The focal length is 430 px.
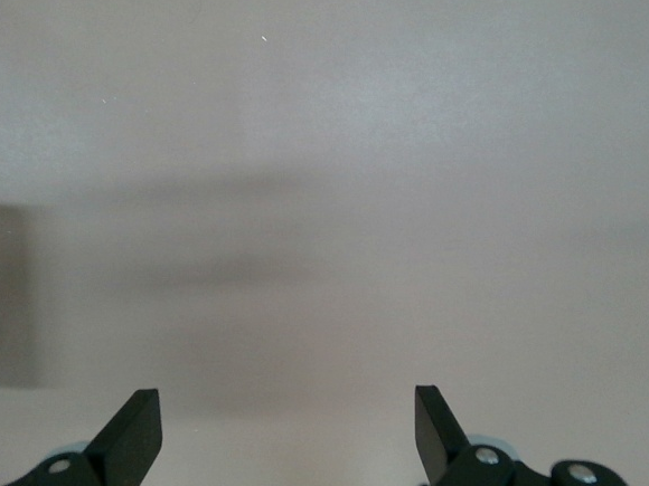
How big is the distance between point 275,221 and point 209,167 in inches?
4.00

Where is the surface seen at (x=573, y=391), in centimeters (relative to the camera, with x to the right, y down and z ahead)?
(33.0, 19.7, 57.7)

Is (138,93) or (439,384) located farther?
(439,384)

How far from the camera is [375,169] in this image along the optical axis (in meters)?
0.51

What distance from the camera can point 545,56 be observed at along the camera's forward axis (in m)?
0.48

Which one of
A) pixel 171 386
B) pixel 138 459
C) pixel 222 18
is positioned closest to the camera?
pixel 138 459

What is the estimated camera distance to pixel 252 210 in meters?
0.52

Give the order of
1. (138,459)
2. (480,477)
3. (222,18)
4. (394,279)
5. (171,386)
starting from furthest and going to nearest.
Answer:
1. (171,386)
2. (394,279)
3. (222,18)
4. (138,459)
5. (480,477)

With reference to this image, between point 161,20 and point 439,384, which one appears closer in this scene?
point 161,20

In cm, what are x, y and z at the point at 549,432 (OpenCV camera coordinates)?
(30.6, 25.9, 59.2)

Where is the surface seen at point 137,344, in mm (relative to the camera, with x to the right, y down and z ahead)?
(-247, 134, 565)

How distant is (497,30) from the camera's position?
1.558 feet

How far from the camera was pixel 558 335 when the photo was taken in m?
0.56

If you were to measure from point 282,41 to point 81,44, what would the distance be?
0.23m

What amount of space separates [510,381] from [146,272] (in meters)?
0.49

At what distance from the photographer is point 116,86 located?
1.606 ft

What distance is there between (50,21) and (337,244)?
413 mm

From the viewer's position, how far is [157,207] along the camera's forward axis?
522 millimetres

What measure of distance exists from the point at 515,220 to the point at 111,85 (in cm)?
50.1

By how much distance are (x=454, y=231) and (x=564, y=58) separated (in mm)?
227

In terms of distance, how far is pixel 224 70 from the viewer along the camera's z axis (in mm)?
486

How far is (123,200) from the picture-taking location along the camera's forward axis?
20.50 inches

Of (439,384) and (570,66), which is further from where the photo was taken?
(439,384)
